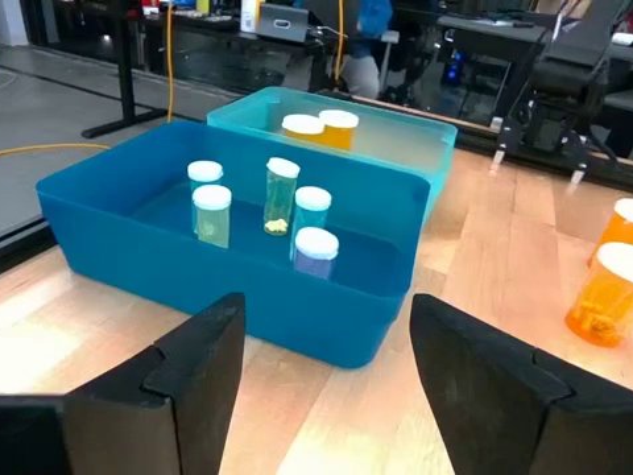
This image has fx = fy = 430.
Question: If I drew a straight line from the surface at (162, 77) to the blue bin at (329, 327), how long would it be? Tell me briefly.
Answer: roughly 3.257 meters

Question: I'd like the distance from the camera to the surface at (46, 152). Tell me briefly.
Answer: 1.993 meters from the camera.

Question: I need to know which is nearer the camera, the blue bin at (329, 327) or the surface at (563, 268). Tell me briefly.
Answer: The blue bin at (329, 327), I think.

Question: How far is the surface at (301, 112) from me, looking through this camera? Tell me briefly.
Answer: It's about 0.562 meters away.

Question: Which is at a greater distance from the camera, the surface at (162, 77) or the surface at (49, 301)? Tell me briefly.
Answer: The surface at (162, 77) is further away.

